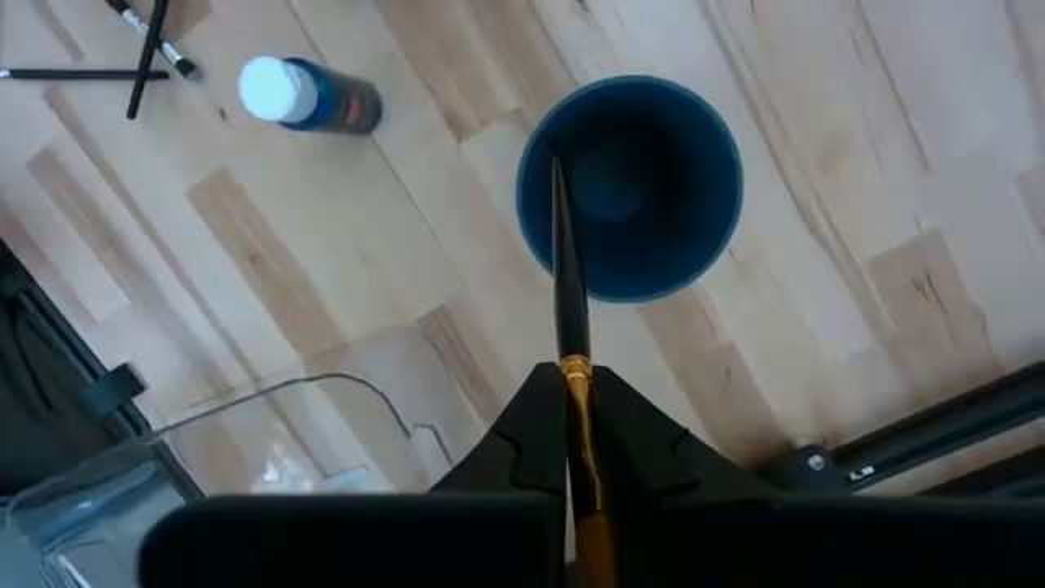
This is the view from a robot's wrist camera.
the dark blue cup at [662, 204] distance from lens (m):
0.281
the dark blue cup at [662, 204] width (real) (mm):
85
